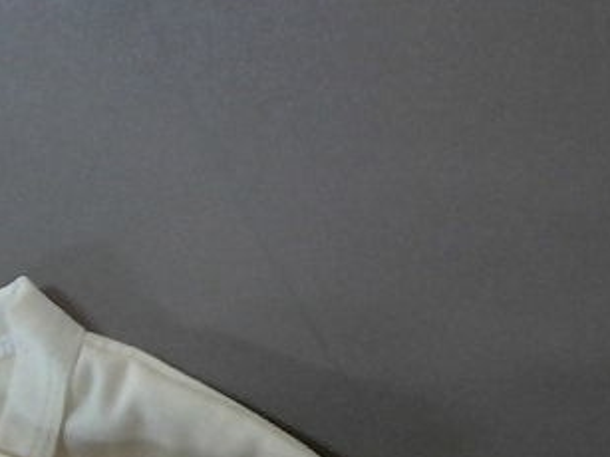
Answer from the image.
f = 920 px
The surface at (x=36, y=231) lies at roughly 224mm from the camera.
The vector from the surface at (x=76, y=54) to the surface at (x=314, y=338) has a length of 89mm.
The distance between the camera and the surface at (x=374, y=297) comes out to 197mm.
The distance between the camera and the surface at (x=76, y=54) comes out to 220mm.
